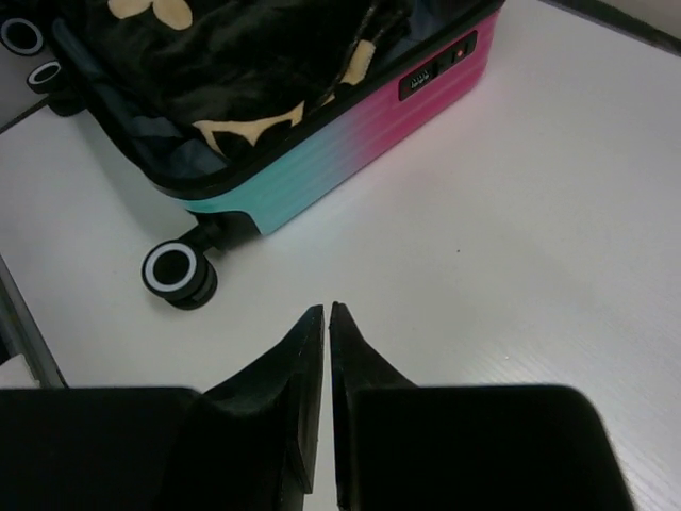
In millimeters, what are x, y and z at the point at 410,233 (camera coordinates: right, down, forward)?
(64, -24, 398)

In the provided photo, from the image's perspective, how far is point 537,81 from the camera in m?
0.46

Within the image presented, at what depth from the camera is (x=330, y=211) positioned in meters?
0.42

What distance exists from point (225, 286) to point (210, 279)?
2.3 cm

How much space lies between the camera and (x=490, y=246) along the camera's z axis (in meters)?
0.38

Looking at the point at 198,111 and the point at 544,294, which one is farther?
the point at 198,111

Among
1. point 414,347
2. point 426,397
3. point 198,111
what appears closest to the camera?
point 426,397

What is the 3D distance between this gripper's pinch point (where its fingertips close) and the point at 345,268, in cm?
24.3

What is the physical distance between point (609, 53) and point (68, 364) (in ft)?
2.12

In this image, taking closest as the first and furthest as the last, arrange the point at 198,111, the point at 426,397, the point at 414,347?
the point at 426,397 → the point at 414,347 → the point at 198,111

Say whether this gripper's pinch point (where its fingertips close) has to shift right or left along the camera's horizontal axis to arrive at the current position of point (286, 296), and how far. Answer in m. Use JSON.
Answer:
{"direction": "left", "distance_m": 0.046}

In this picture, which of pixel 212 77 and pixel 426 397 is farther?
pixel 212 77

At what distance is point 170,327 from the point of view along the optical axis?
39.1 centimetres

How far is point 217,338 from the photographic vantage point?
37.9 centimetres

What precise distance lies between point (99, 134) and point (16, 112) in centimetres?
16.6

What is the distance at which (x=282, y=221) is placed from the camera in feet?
1.35

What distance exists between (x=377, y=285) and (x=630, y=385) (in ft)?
0.69

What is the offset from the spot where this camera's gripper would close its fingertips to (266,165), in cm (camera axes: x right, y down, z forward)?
(-5.5, -9.2, 18.1)

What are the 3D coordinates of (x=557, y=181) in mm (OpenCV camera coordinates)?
(204, -74, 398)

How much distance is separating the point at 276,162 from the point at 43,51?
0.50 metres

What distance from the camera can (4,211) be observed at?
494mm

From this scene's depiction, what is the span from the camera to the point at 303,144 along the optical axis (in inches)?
13.39

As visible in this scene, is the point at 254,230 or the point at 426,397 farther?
the point at 254,230

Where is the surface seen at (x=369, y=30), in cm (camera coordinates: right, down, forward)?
(2.8, -23.8, 43.6)

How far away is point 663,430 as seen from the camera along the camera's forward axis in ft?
0.97

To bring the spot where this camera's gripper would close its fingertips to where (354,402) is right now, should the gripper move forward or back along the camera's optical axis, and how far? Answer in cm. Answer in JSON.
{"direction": "back", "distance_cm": 11.6}

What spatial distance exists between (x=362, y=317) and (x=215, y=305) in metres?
0.14
